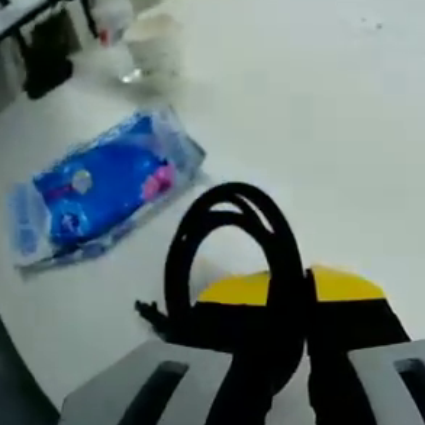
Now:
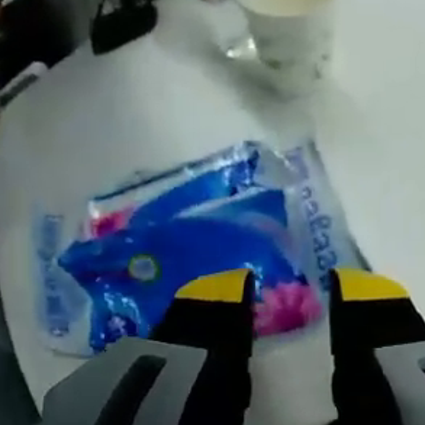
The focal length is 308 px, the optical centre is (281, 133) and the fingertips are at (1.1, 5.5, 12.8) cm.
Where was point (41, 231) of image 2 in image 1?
[14, 192]
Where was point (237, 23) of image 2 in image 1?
[127, 58]
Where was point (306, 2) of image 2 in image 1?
[159, 27]
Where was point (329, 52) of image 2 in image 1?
[179, 58]
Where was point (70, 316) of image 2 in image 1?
[38, 238]
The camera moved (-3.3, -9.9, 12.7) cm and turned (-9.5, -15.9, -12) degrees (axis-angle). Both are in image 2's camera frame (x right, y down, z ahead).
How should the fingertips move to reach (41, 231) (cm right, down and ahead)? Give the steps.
Same point in image 1: (14, 192)
Lens distortion: too large to triangulate
Depth ≈ 15.9 cm
Right of the camera ≈ -16.8 cm
Down from the camera ≈ 6.9 cm
From the fingertips = (right, down, depth) - fingertips = (-16.8, 6.9, 15.9) - (1.1, 5.5, 12.8) = (-17.9, 1.4, 3.1) cm
Would closing now pinch that exact spot? no
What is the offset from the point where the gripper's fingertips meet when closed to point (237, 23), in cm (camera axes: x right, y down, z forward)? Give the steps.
Same point in image 1: (127, 58)
Lens distortion: too large to triangulate
Depth ≈ 32.3 cm
Right of the camera ≈ -4.9 cm
Down from the camera ≈ -12.1 cm
From the fingertips = (right, down, depth) - fingertips = (-4.9, -12.1, 32.3) - (1.1, 5.5, 12.8) = (-6.0, -17.6, 19.5) cm
Would closing now pinch that exact spot? no
